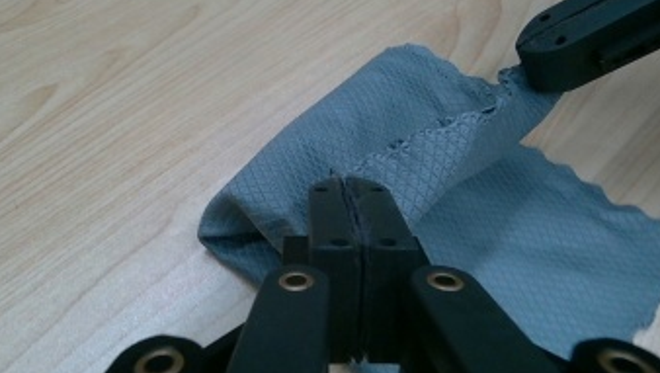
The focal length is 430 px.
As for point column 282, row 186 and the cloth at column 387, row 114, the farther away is the cloth at column 387, row 114.
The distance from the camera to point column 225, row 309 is 14.4 centimetres.
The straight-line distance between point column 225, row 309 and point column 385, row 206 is 8.0 centimetres.
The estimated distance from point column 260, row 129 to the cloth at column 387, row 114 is 5.5 centimetres.
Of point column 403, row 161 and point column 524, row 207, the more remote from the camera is point column 524, row 207.
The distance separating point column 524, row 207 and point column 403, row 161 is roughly 8.7 centimetres.
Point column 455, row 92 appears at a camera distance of 18.8 centimetres.
